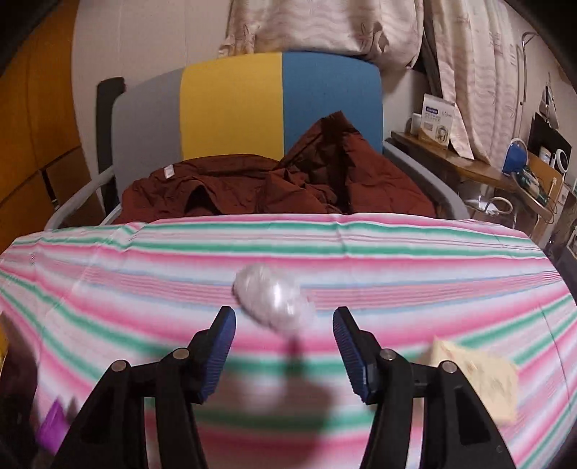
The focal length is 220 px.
1. which way does the dark red garment near (274, 184) need to move to get to the striped cloth near (144, 274)? left or right?
Left.
2. To end up at the dark red garment near (274, 184), does the striped cloth near (144, 274) have to move farther from the camera or closer to it?
Farther.
3. The white crumpled plastic bag near (274, 299) is where the dark red garment near (274, 184) needs to go. Does it have to move closer to the camera or farther from the camera?
Closer.
4. Assess: is the white crumpled plastic bag near (274, 299) too wide for a finger spread of 9 cm? Return a boolean.
False
5. To bring the striped cloth near (144, 274) to the white crumpled plastic bag near (274, 299), is the motion to the right or to the left in the image?
Right.
6. With respect to the picture, does the dark red garment near (274, 184) head down or up to reach the white crumpled plastic bag near (274, 299)?
Down.
7. Should the striped cloth near (144, 274) go down or up in the frame in order to reach the dark red garment near (274, 184)?
Up.
